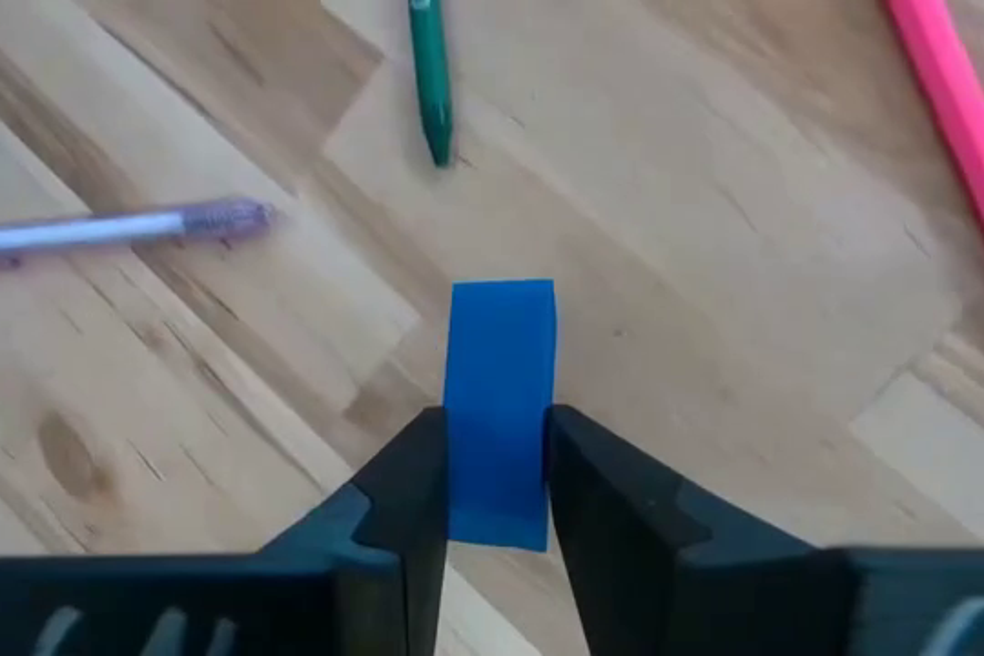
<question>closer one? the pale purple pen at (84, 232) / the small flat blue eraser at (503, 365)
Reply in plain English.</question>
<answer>That's the small flat blue eraser.</answer>
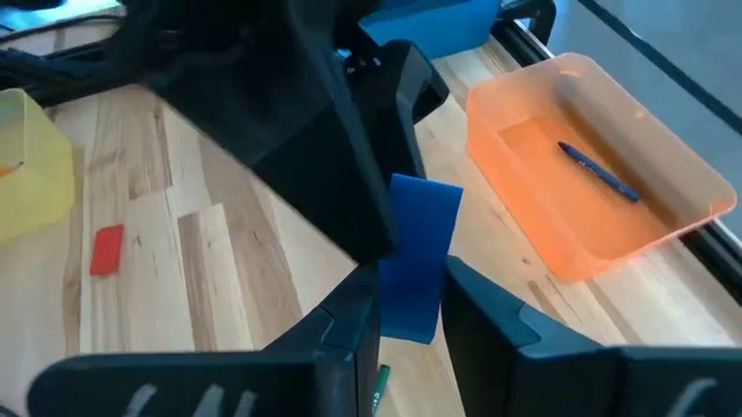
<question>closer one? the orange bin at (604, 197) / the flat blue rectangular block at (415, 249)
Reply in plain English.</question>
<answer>That's the flat blue rectangular block.</answer>
